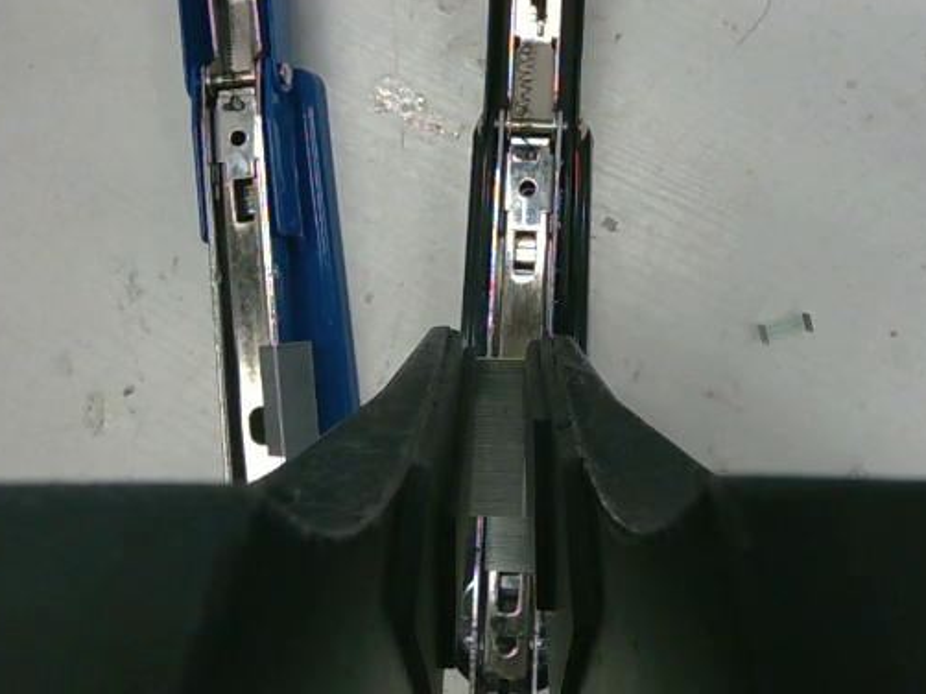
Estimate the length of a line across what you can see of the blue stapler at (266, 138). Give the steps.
Actual size ≈ 3.5 cm
Opposite edges: (194, 146), (326, 132)
Size in pixels = √((326 − 194)² + (146 − 132)²) = 133 px
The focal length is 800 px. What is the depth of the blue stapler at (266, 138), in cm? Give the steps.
Distance = focal length × actual size / size in pixels = 800 × 3.5 / 133 = 21.1 cm
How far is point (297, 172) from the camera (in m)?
0.206
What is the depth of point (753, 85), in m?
0.219
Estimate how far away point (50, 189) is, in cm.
22.7
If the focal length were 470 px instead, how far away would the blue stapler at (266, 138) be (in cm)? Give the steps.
Distance = focal length × actual size / size in pixels = 470 × 3.5 / 133 = 12.4 cm
